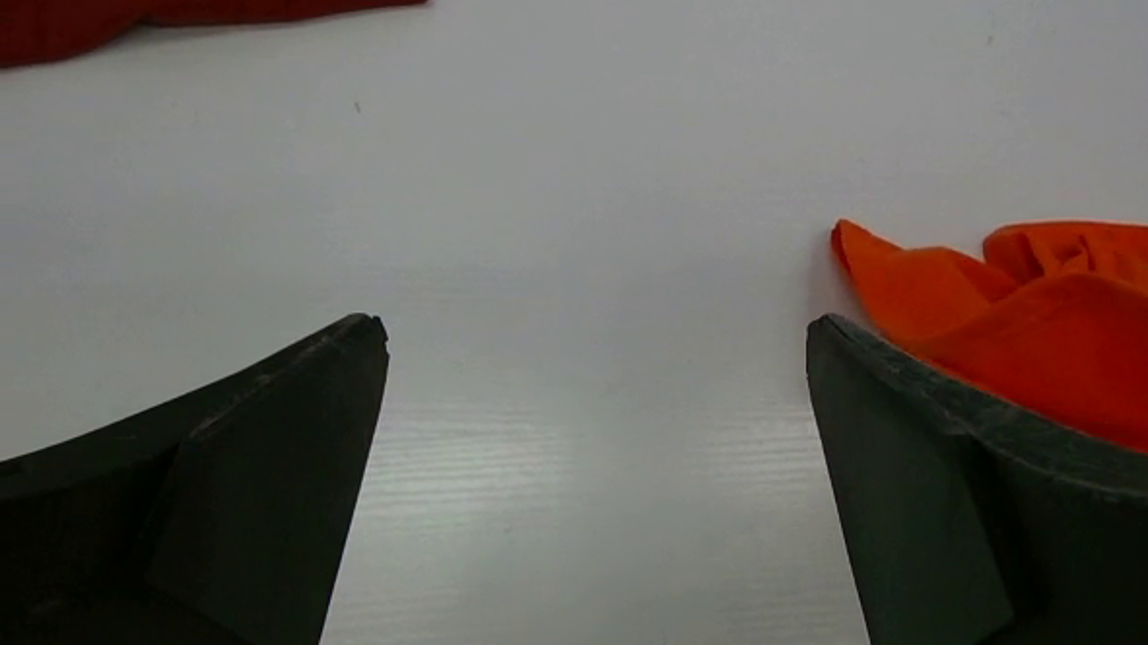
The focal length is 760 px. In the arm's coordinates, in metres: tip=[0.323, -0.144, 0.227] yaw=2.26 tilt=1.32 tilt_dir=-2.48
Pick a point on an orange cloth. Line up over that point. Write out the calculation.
Orange cloth: at (1102, 327)
Spot straight below the gripper: (571, 475)
Gap right in the image: about 0.239 m
Gap up in the image: about 0.061 m
Image right, in the arm's axes = (cos(yaw), sin(yaw)) = (cos(2.26), sin(2.26)) = (-0.636, 0.772)
Image up, in the arm's axes = (-sin(yaw), cos(yaw)) = (-0.772, -0.636)
Move = gap right * image right + gap up * image up = 0.239 * (-0.636, 0.772) + 0.061 * (-0.772, -0.636) = (-0.199, 0.146) m
Target = tip + move = (0.323, -0.144) + (-0.199, 0.146) = (0.124, 0.002) m
Distance to move = sqrt((-0.199)^2 + 0.146^2) = 0.247 m
Already lined up (within 0.02 m)? 0.247 >= 0.02, so no
